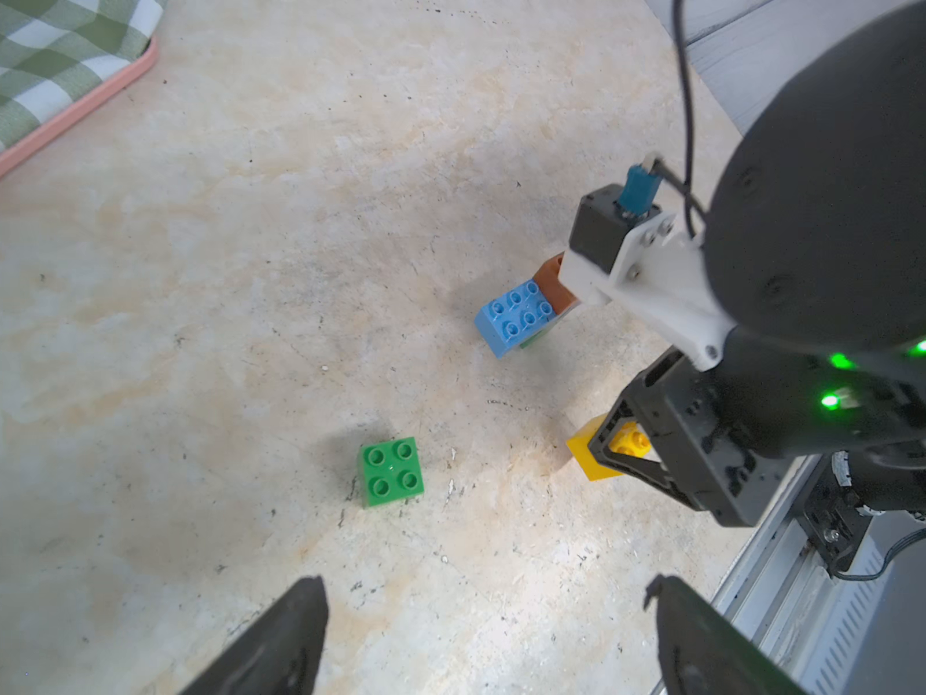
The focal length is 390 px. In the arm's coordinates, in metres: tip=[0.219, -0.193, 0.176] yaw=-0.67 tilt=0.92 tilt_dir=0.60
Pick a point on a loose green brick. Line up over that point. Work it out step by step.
Loose green brick: pixel (391, 472)
Going straight down, the gripper lands at: (383, 560)
Gap right in the image ≈ -0.004 m
Gap up in the image ≈ 0.043 m
Image right, in the arm's axes = (cos(yaw), sin(yaw)) = (cos(-0.67), sin(-0.67)) = (0.784, -0.621)
Image up, in the arm's axes = (-sin(yaw), cos(yaw)) = (0.621, 0.784)
Move = gap right * image right + gap up * image up = -0.004 * (0.784, -0.621) + 0.043 * (0.621, 0.784) = (0.024, 0.036) m
Target = tip + move = (0.219, -0.193) + (0.024, 0.036) = (0.243, -0.157) m
Distance to move = sqrt(0.024^2 + 0.036^2) = 0.043 m
Lined up before moving (within 0.02 m)? 0.043 >= 0.02, so no
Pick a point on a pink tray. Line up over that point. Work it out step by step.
Pink tray: pixel (29, 142)
Going straight down, the gripper lands at: (383, 560)
Gap right in the image ≈ -0.226 m
Gap up in the image ≈ 0.214 m
Image right, in the arm's axes = (cos(yaw), sin(yaw)) = (cos(-0.67), sin(-0.67)) = (0.784, -0.621)
Image up, in the arm's axes = (-sin(yaw), cos(yaw)) = (0.621, 0.784)
Move = gap right * image right + gap up * image up = -0.226 * (0.784, -0.621) + 0.214 * (0.621, 0.784) = (-0.044, 0.308) m
Target = tip + move = (0.219, -0.193) + (-0.044, 0.308) = (0.175, 0.115) m
Distance to move = sqrt((-0.044)^2 + 0.308^2) = 0.311 m
Lined up before moving (within 0.02 m)? 0.311 >= 0.02, so no
